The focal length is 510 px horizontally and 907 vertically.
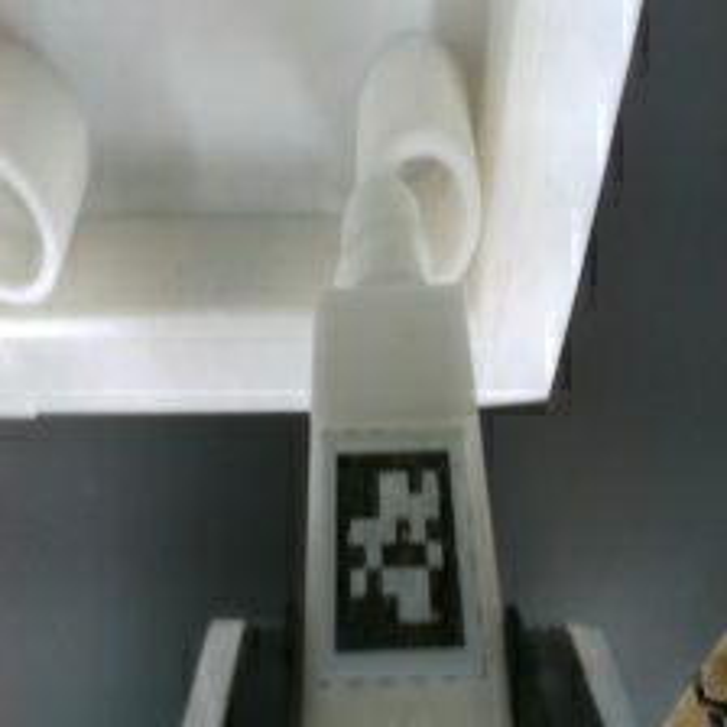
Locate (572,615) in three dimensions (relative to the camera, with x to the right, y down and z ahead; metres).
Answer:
(0.118, 0.084, 0.297)

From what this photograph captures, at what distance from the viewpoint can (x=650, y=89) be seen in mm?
152

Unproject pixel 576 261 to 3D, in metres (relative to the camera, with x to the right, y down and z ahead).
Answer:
(0.058, -0.015, 0.145)

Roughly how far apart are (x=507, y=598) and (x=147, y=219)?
21.9cm

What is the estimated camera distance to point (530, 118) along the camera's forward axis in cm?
12.5

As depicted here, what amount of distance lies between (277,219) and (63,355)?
0.071 m

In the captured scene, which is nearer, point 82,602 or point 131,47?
point 131,47

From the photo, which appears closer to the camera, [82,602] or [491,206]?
[491,206]

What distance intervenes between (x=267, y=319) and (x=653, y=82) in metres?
0.121

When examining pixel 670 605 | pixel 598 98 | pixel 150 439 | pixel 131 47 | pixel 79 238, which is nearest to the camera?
pixel 598 98

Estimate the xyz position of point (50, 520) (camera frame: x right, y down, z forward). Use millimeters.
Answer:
(-159, 46, 257)

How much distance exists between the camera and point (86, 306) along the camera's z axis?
157mm

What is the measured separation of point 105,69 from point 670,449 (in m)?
0.233

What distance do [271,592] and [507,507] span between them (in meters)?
0.132

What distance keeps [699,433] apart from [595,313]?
72 millimetres

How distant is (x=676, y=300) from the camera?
0.617 ft

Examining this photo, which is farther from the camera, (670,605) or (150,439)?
(670,605)

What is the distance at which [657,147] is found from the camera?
6.31 inches

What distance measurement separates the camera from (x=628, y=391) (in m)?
0.210

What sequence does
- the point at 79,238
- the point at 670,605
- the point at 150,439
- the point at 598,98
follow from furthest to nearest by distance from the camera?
the point at 670,605 → the point at 150,439 → the point at 79,238 → the point at 598,98

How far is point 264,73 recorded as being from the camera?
0.484 ft

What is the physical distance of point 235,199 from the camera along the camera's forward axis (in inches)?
6.56

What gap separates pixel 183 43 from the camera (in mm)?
144
